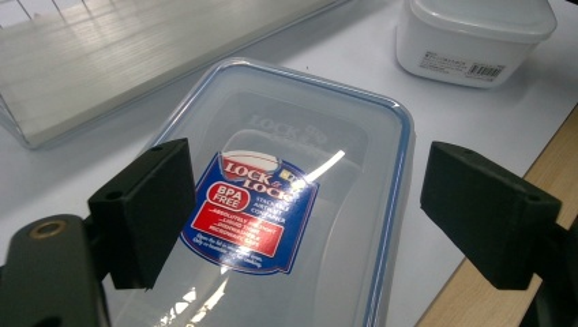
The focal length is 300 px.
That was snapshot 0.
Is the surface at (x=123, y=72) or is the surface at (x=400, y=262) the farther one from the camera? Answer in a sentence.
The surface at (x=123, y=72) sits farther back.
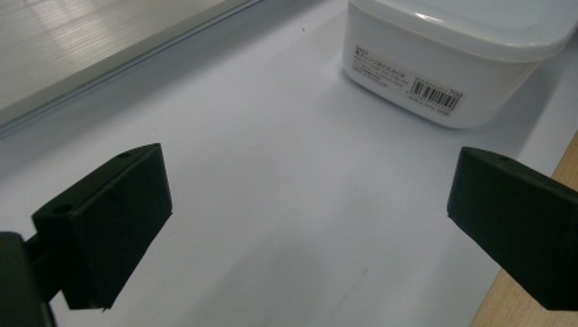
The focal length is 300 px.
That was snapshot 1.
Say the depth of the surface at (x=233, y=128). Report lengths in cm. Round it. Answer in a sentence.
That's 19 centimetres.
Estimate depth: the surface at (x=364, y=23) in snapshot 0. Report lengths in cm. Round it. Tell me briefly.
34 centimetres or so.
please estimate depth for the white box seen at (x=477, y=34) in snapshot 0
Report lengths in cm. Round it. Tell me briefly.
24 centimetres or so.
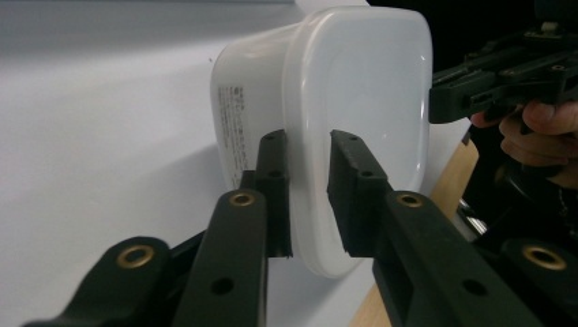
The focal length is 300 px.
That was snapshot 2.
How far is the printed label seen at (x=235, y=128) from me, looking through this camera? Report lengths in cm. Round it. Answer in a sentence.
That's 16 centimetres.
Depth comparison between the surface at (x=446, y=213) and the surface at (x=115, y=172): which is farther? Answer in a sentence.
I think the surface at (x=446, y=213).
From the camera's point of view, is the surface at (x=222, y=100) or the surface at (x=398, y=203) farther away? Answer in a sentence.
That's the surface at (x=222, y=100).
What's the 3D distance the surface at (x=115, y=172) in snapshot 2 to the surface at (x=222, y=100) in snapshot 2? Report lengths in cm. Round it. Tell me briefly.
7 centimetres
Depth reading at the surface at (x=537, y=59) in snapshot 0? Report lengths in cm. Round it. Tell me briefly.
32 centimetres from the camera.
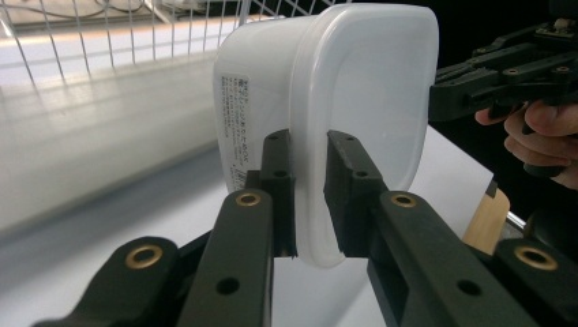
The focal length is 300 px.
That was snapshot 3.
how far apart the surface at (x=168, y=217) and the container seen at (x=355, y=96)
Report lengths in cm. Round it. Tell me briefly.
Roughly 19 centimetres.
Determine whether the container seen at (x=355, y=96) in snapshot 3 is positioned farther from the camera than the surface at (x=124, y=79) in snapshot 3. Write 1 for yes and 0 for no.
0
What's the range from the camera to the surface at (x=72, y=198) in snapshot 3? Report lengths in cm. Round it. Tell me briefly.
23 centimetres, roughly.
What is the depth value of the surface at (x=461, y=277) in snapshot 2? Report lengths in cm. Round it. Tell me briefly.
Estimated at 5 centimetres.
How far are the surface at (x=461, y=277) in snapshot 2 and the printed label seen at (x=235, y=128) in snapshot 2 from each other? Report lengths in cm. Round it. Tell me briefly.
About 13 centimetres.
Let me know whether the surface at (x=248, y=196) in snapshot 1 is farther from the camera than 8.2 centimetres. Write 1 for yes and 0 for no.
1
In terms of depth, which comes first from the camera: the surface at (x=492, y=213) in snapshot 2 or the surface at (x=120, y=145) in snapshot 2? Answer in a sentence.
It's the surface at (x=120, y=145) in snapshot 2.
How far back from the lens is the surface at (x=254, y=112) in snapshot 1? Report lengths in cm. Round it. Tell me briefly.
20 centimetres, roughly.
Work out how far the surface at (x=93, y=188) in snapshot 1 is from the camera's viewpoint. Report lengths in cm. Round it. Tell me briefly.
Approximately 7 centimetres.
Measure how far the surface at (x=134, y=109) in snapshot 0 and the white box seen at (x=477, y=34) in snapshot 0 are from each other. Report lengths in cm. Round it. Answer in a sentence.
The distance is about 29 centimetres.
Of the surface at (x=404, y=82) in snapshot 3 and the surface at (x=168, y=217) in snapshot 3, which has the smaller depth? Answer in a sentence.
The nearer one is the surface at (x=404, y=82) in snapshot 3.
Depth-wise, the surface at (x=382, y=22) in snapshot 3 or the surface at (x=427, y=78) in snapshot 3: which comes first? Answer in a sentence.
Pretty sure it's the surface at (x=382, y=22) in snapshot 3.
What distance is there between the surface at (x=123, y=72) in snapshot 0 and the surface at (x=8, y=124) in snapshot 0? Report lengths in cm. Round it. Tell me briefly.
9 centimetres
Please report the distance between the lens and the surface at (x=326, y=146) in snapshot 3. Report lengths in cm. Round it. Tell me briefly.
Roughly 12 centimetres.
